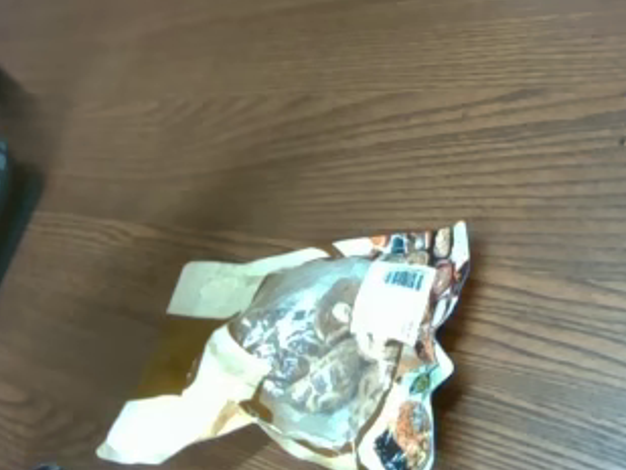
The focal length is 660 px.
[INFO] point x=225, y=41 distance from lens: 62cm.
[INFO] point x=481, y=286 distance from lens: 37cm.
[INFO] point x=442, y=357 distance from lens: 33cm.
